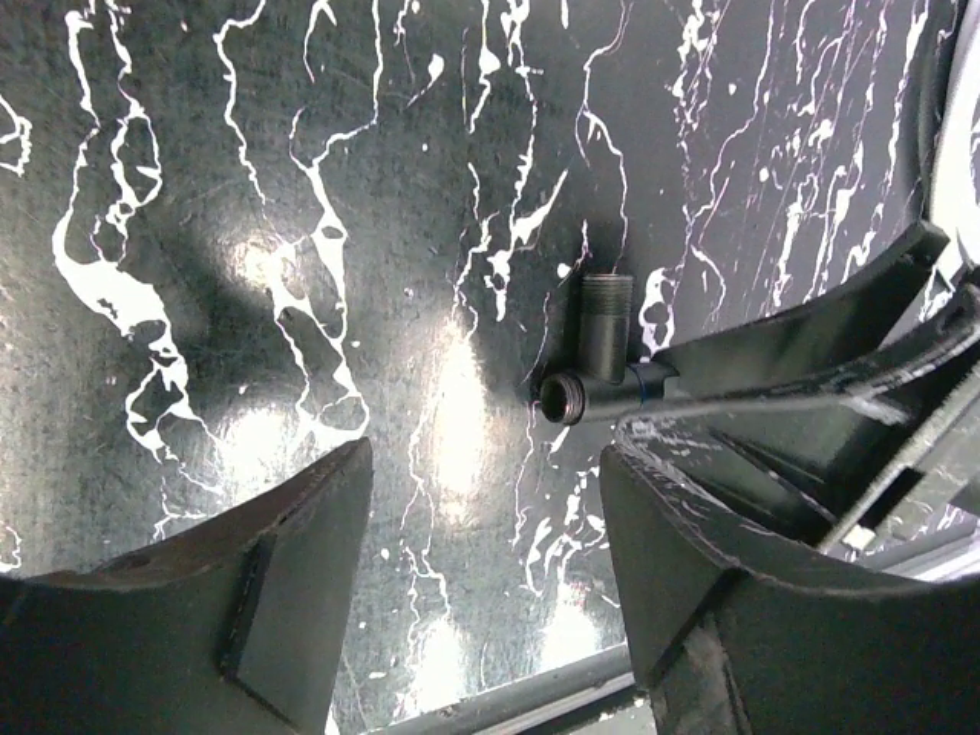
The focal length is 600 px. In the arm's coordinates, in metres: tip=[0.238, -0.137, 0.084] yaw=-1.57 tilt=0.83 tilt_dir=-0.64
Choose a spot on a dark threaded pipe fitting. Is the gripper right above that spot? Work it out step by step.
Dark threaded pipe fitting: pixel (607, 291)
Going straight down, the gripper lands at: (369, 384)
Offset right in the picture ≈ 0.097 m
Offset up in the picture ≈ 0.030 m
Picture right, in the arm's axes = (cos(yaw), sin(yaw)) = (cos(-1.57), sin(-1.57)) = (0.001, -1.000)
Picture up, in the arm's axes = (-sin(yaw), cos(yaw)) = (1.000, 0.001)
Move = offset right × picture right + offset up × picture up = 0.097 × (0.001, -1.000) + 0.030 × (1.000, 0.001) = (0.030, -0.097) m
New position = tip + move = (0.238, -0.137) + (0.030, -0.097) = (0.268, -0.234) m
Distance to move = √(0.030² + (-0.097)²) = 0.102 m
Lined up (within 0.02 m)? 0.102 ≥ 0.02, so no
